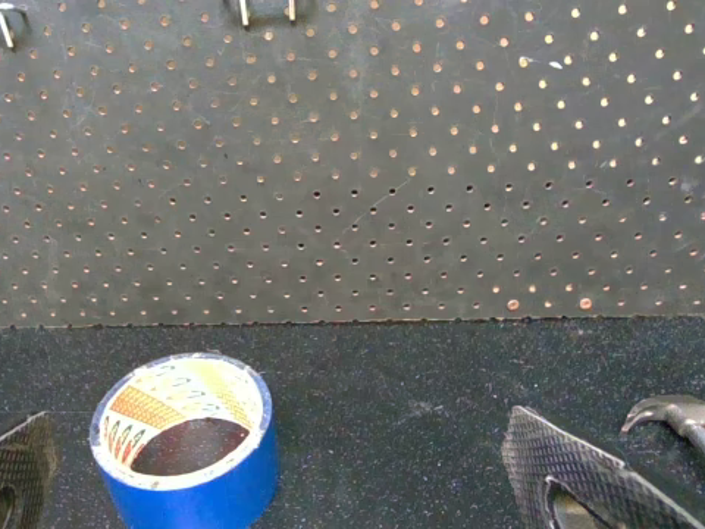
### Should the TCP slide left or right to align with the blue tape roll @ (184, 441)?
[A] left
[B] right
A

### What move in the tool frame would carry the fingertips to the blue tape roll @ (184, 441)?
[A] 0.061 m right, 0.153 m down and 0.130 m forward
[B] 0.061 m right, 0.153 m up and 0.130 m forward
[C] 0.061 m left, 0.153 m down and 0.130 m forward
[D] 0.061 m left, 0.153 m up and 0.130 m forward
C

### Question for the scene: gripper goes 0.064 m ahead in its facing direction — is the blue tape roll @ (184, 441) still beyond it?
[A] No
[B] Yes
B

